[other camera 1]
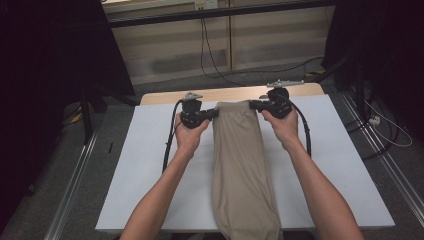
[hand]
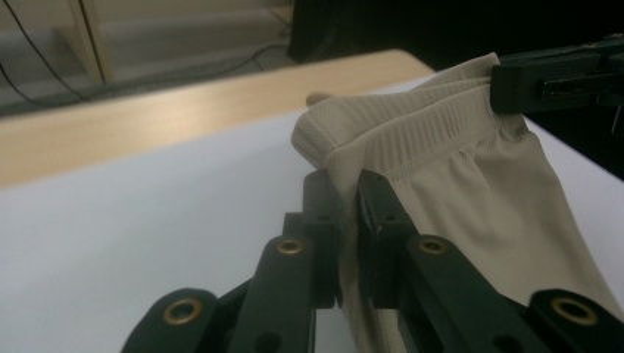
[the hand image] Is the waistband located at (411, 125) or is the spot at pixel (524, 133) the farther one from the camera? the spot at pixel (524, 133)
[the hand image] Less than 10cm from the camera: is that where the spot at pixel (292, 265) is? yes
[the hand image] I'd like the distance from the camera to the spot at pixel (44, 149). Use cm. 26.5cm
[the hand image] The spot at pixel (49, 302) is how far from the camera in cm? 17.5cm
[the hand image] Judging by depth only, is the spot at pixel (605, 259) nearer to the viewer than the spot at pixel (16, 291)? no
